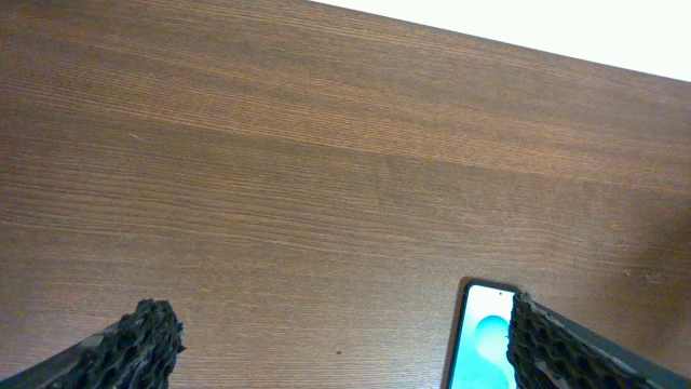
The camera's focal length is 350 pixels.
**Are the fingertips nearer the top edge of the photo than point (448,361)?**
Yes.

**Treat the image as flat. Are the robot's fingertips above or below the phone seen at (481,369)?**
Above.

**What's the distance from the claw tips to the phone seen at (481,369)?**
331 millimeters.

